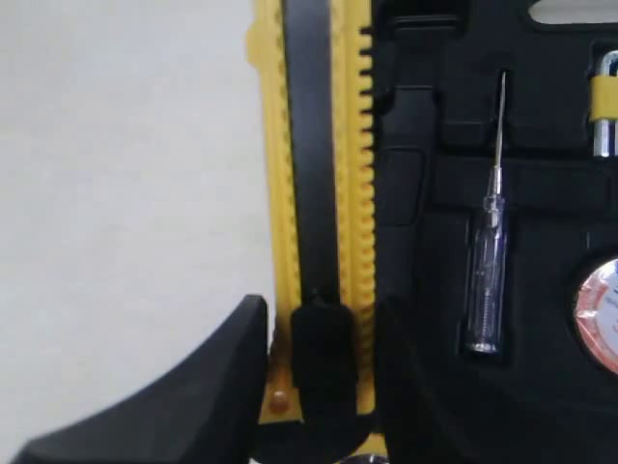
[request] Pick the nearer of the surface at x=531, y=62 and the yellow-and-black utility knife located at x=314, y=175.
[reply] yellow-and-black utility knife located at x=314, y=175
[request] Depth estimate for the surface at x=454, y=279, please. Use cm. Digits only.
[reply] 21.7
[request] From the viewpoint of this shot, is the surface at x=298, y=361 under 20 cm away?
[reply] yes
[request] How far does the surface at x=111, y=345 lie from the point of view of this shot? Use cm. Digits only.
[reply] 28.3
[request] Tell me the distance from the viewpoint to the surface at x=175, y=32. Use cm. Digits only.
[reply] 37.6
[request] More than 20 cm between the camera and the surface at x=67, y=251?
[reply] yes
